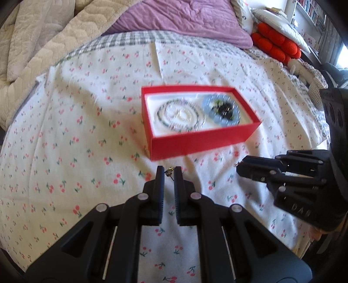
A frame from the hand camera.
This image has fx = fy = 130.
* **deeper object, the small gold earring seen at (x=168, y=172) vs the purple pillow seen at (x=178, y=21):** the purple pillow
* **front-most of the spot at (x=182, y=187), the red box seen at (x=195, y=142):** the spot at (x=182, y=187)
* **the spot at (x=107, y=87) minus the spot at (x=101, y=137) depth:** 59 millimetres
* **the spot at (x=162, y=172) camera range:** 111 millimetres
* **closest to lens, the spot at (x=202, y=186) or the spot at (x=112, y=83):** the spot at (x=202, y=186)
